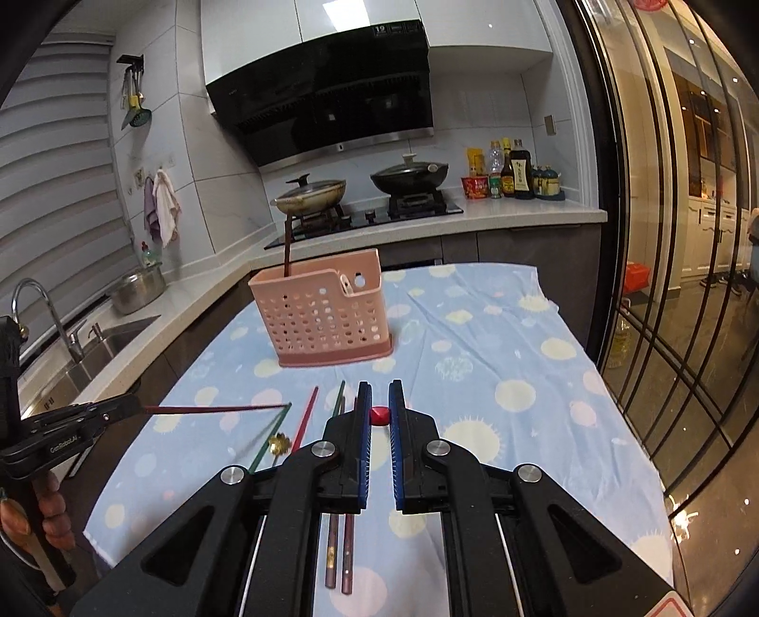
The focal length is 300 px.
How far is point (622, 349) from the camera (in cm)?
92.1
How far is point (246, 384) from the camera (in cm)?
41.9
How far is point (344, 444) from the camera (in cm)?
8.2
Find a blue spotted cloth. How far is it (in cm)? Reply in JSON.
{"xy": [486, 356], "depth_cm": 38.0}
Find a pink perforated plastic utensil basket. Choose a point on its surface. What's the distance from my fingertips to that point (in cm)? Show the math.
Where the fingertips would meet: pixel (383, 400), depth ≈ 12.9 cm
Pink perforated plastic utensil basket: pixel (317, 324), depth ≈ 40.5 cm
Ahead = object depth − fingertip depth = 40.5 − 12.9 = 27.6 cm
Right of the fingertips ≈ -9.0 cm
Down from the fingertips ≈ -2.9 cm
Straight-line distance = √(ahead² + right² + down²) = √(27.6² + (-9.0)² + (-2.9)²) = 29.2 cm
